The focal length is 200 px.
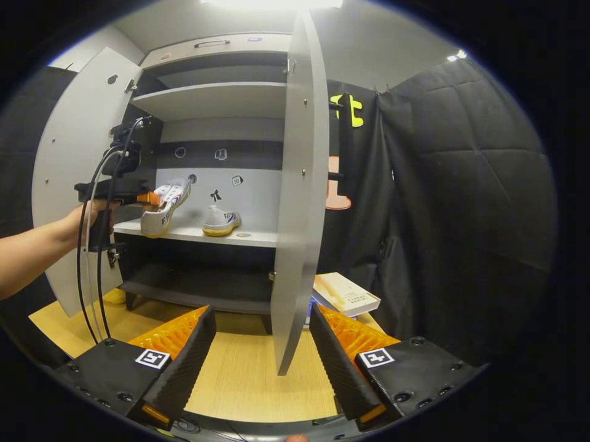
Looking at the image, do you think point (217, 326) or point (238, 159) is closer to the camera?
point (217, 326)

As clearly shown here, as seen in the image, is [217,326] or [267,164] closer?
[217,326]

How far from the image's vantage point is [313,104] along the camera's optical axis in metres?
0.165

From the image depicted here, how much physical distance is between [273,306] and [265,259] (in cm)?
30.9

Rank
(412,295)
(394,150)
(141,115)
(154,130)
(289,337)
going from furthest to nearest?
(394,150), (412,295), (154,130), (141,115), (289,337)

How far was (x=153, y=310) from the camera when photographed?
1.438 ft

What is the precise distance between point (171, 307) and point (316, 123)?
26.67 inches

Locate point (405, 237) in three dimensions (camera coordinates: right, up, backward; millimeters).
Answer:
(592, -95, -920)

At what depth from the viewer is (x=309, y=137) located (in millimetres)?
186

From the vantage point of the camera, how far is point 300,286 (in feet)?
0.625

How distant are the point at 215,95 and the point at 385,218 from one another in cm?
103.9

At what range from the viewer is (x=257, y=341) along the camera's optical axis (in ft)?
1.419

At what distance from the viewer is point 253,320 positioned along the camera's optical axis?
0.528 meters

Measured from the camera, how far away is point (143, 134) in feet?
1.485

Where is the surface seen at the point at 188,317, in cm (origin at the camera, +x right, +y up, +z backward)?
(-7.1, -7.7, -10.7)

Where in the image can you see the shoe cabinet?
(212, 74)

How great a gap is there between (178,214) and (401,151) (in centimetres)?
113.5

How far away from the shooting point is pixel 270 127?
64.8 cm
